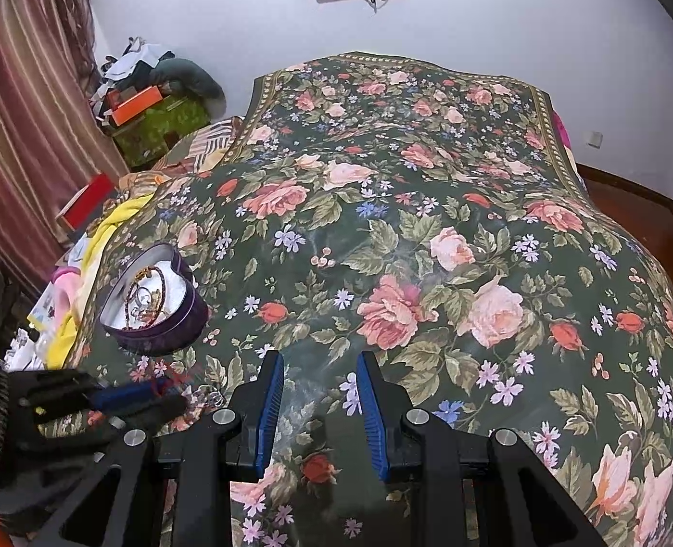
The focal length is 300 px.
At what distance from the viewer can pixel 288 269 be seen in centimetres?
23.5

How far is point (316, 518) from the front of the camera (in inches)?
4.52

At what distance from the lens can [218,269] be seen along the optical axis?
259 millimetres

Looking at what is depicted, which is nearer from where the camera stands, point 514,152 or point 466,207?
point 466,207

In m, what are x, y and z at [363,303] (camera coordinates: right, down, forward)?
(0.020, 0.022, 0.213)

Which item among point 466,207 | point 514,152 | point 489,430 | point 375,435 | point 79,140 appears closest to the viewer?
point 375,435

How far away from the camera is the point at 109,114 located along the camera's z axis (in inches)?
44.42

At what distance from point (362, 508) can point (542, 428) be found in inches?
3.61

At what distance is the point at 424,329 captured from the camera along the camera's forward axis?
17.8 cm

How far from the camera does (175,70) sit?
3.774 feet

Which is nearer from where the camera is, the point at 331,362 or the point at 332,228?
the point at 331,362

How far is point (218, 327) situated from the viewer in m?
0.221

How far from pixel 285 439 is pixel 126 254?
0.978ft

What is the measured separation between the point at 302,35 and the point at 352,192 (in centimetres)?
143.1

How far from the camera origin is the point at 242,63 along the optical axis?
1.298m

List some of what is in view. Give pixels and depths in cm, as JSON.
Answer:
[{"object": "floral bedspread", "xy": [421, 210], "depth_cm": 23.1}]

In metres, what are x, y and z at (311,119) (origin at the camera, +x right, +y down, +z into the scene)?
(-0.049, -0.334, 0.579)

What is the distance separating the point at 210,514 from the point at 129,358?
0.771 feet
